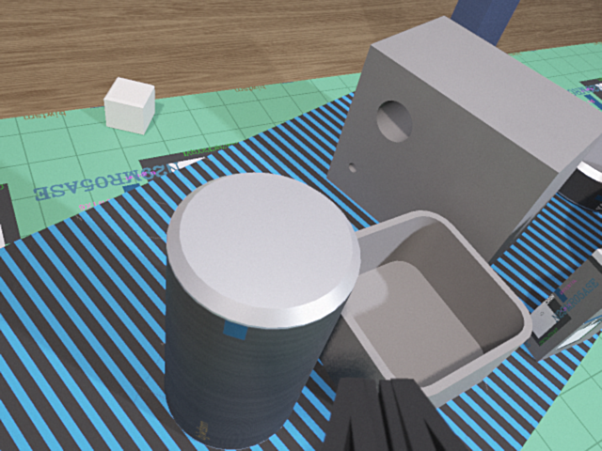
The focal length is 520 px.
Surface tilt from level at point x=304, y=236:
0°
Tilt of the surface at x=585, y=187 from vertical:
0°
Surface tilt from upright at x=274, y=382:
0°
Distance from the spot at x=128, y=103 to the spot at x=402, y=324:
22.9 centimetres
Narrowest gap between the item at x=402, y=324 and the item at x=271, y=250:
1.6 centimetres
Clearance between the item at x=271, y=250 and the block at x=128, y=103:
16.1 centimetres
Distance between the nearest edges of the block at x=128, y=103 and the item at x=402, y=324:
16.5 centimetres
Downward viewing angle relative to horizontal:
48°
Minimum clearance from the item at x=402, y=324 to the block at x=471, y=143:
0.8 centimetres
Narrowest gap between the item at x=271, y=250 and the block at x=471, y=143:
12.0 centimetres
